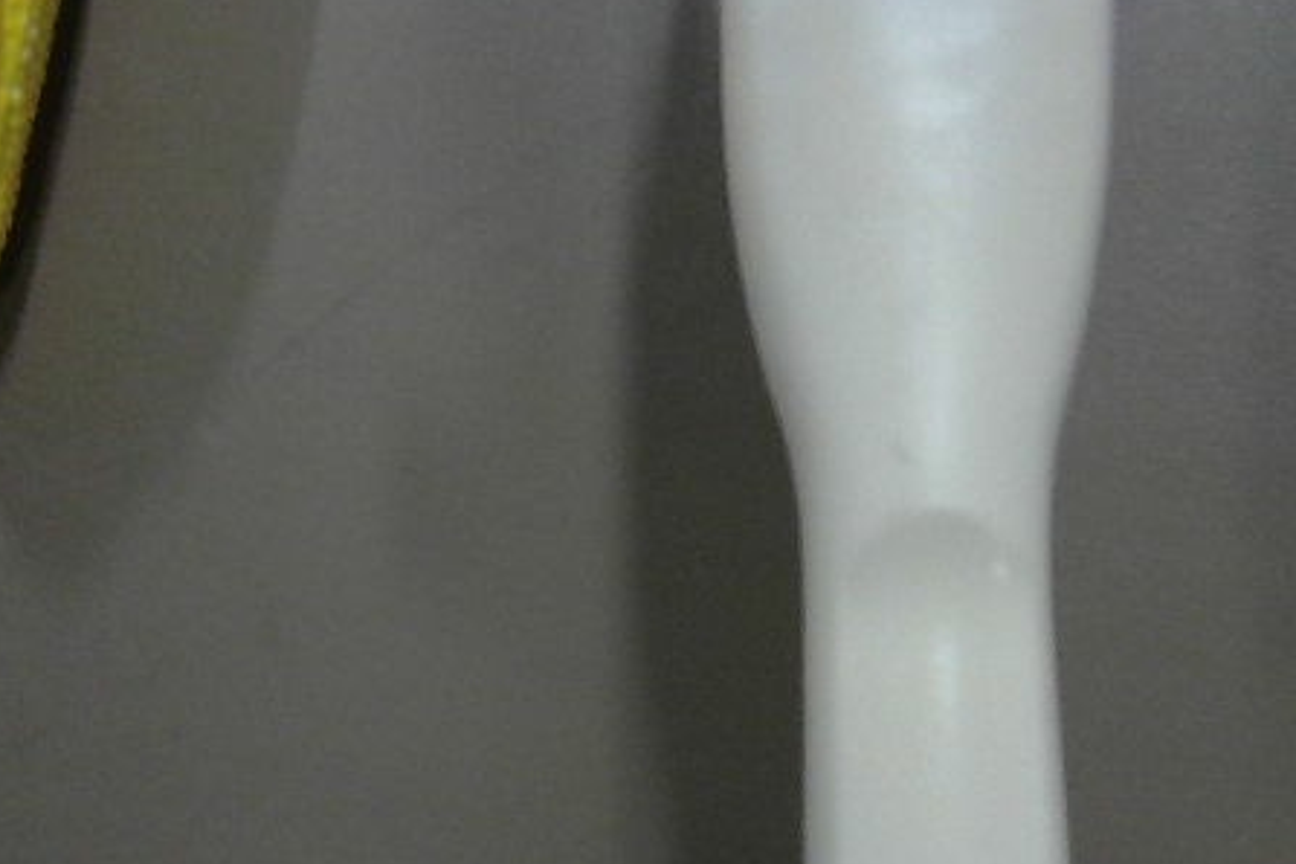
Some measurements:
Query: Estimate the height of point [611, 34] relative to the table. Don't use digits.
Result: zero millimetres
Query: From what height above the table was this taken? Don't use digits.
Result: two hundred forty-nine millimetres
